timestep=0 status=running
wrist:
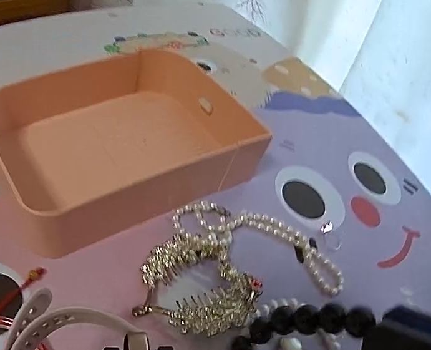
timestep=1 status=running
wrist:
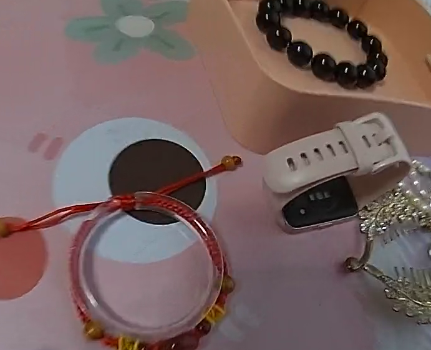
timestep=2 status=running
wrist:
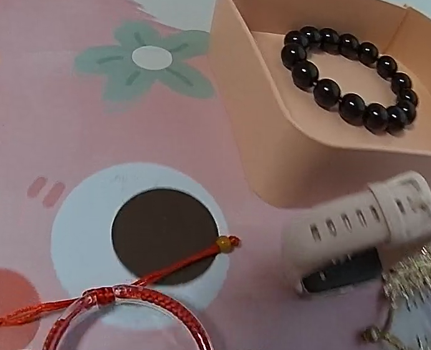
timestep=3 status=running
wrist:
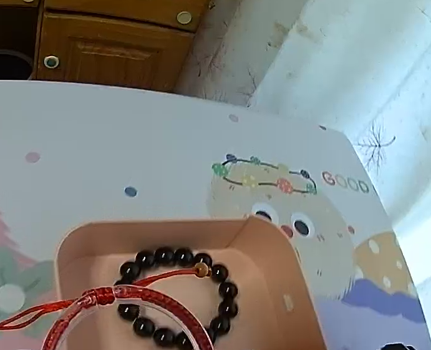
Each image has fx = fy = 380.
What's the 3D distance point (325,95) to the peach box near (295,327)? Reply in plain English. 15.1 inches or so.
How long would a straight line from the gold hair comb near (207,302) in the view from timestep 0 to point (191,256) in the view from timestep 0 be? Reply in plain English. They're about 1.2 inches apart.
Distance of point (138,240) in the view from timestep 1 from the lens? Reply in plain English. I'd say 5.8 inches.
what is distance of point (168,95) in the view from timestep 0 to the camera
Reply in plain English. About 13.7 inches.
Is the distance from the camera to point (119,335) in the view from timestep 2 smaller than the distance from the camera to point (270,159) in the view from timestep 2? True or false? True.
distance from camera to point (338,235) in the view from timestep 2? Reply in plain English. 4.3 inches or so.
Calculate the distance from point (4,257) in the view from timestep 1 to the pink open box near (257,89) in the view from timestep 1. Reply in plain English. 4.7 inches or so.
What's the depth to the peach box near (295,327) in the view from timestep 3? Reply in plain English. About 10.8 inches from the camera.
